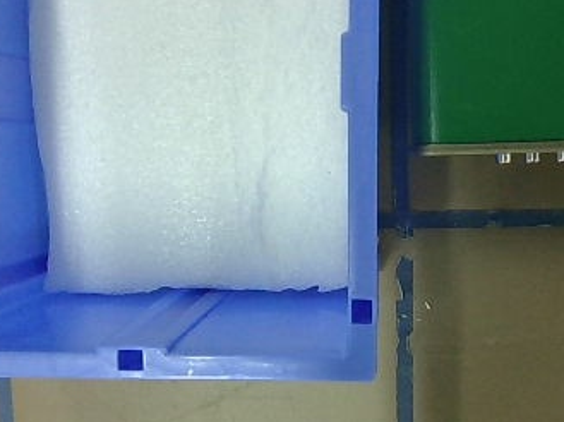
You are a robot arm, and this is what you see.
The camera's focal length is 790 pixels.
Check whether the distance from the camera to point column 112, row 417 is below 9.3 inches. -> No
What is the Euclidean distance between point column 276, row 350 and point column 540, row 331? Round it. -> 7 inches
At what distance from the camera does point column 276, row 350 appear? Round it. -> 13 inches
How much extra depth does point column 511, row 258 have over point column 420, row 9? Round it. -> 3 inches
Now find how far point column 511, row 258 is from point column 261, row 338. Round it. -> 7 inches
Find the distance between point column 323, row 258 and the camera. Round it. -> 17 inches
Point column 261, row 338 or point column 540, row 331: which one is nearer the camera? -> Point column 261, row 338
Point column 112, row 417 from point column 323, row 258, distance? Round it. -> 7 inches
